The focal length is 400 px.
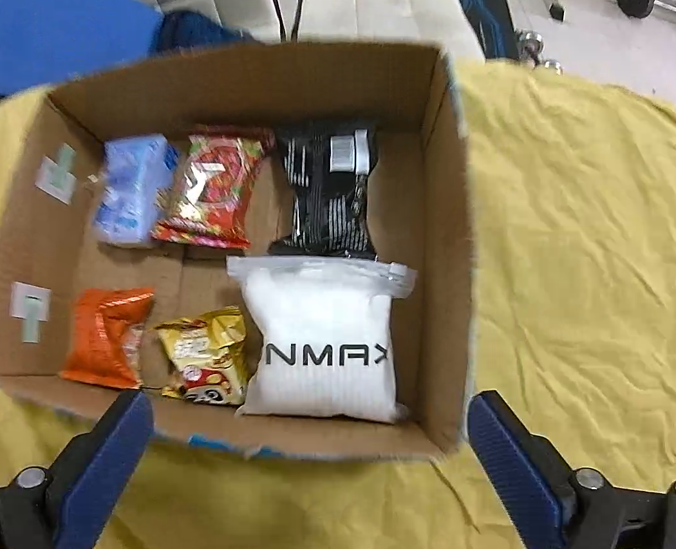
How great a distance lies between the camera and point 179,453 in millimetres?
263

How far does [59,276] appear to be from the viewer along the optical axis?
0.284 metres

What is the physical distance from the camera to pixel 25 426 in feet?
0.853

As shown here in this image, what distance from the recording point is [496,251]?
296mm

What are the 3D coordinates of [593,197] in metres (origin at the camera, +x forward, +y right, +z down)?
(0.302, 0.235, -0.071)

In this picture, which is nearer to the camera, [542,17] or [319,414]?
[319,414]

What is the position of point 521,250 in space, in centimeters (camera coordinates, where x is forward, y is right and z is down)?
(29.4, 14.8, -1.9)

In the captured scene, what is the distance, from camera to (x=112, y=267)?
0.995 ft

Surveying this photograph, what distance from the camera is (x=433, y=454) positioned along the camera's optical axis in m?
0.178

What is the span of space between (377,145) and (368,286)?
0.442ft

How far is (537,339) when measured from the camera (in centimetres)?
27.6

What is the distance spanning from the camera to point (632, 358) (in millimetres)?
265

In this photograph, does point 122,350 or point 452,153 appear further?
point 122,350

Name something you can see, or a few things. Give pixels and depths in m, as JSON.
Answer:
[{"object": "yellow cloth", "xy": [615, 257], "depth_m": 0.287}, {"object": "red snack bag", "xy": [212, 199], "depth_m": 0.281}, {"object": "black striped bag", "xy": [328, 196], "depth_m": 0.276}, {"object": "pale blue pack", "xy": [135, 196], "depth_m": 0.274}, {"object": "orange bag", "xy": [103, 338], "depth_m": 0.243}, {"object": "open cardboard box", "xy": [447, 232], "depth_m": 0.231}]

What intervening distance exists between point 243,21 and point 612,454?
0.970 metres

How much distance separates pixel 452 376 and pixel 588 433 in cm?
17.2

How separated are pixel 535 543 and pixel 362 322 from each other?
0.171 m

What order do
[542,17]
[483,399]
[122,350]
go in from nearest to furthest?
[483,399] → [122,350] → [542,17]
